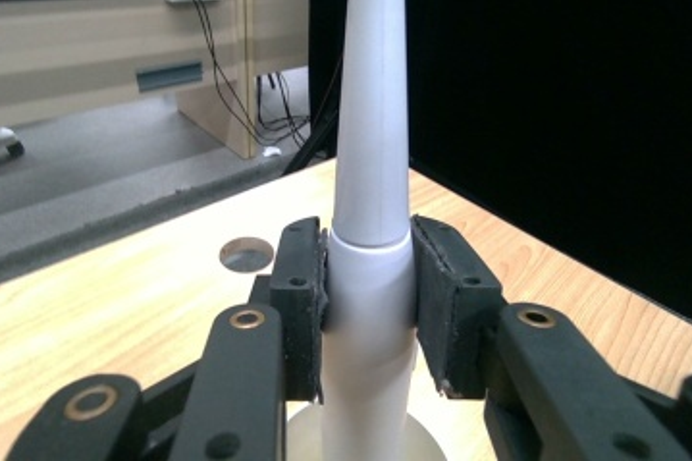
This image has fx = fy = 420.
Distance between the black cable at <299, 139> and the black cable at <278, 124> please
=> Approximately 12.7cm.
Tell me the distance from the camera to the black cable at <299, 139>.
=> The camera is 181.0cm from the black cable at <299, 139>.
